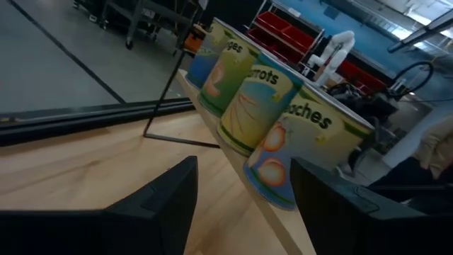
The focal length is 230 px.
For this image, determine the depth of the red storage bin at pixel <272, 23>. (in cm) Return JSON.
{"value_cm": 341.4}

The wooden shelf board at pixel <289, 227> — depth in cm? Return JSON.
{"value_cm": 19.1}

